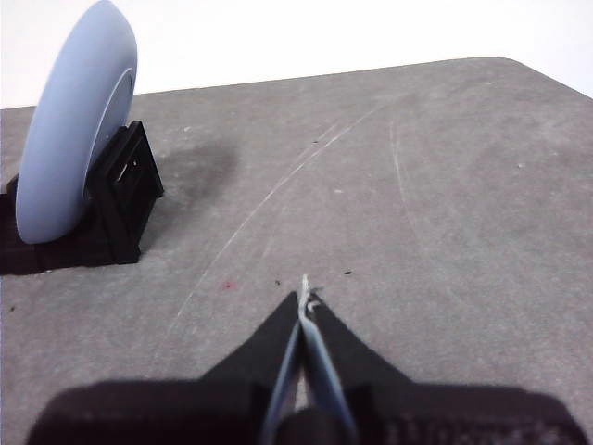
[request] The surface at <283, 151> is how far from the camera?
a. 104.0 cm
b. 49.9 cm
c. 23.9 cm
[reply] b. 49.9 cm
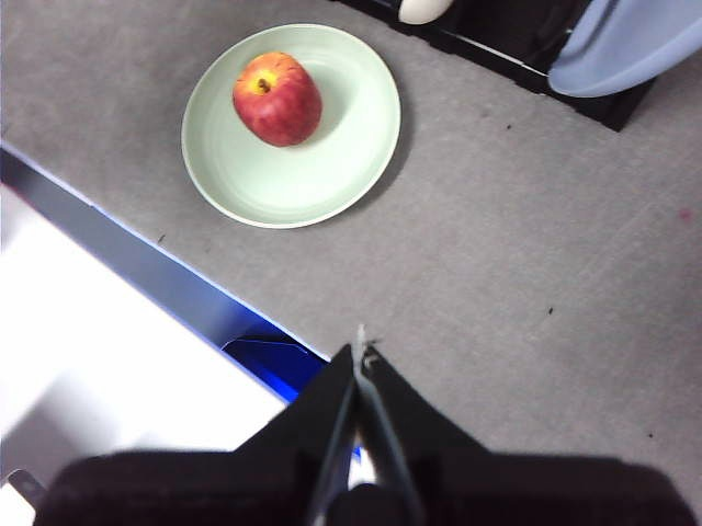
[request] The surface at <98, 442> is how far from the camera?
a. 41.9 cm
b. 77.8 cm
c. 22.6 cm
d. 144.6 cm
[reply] a. 41.9 cm
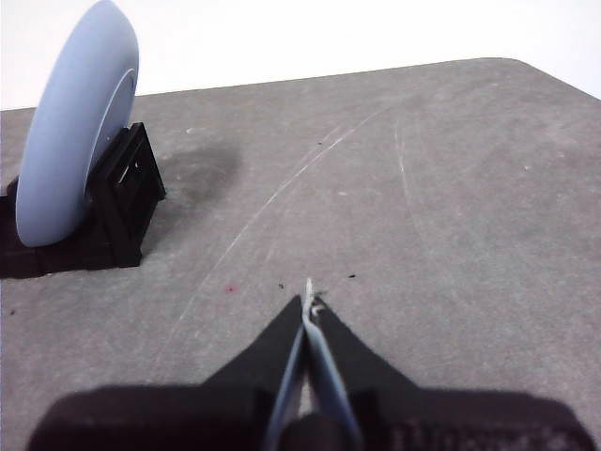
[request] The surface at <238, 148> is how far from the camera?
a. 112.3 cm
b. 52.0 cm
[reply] b. 52.0 cm
